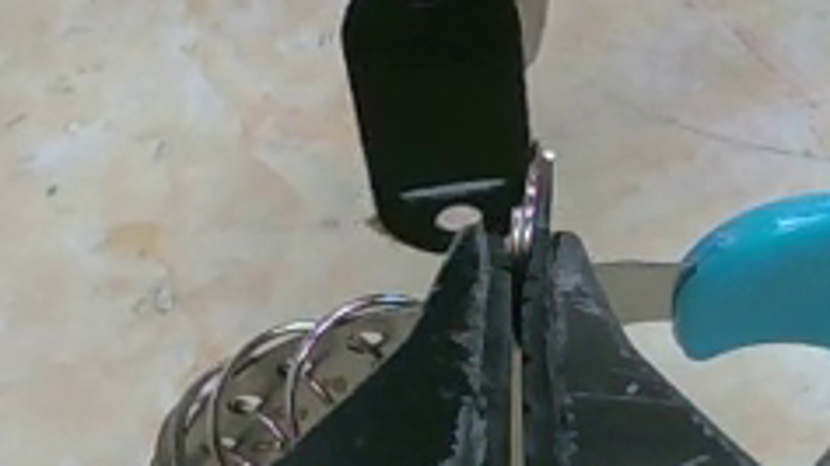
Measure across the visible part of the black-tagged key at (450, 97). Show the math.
Physical size ≈ 2.1 cm
Edge pixels: (360, 106), (527, 91)
Apparent size = sqrt((527 - 360)^2 + (106 - 91)^2) = 168 px
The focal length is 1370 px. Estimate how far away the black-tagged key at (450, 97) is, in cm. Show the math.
Distance from the camera = focal length * physical size / apparent size = 1370 * 2.1 / 168 = 17.1 cm
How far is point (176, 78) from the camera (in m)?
0.438
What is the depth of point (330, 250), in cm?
37.6
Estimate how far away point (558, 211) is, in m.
0.371
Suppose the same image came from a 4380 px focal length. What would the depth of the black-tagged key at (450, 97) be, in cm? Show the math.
Distance from the camera = focal length * physical size / apparent size = 4380 * 2.1 / 168 = 54.8 cm
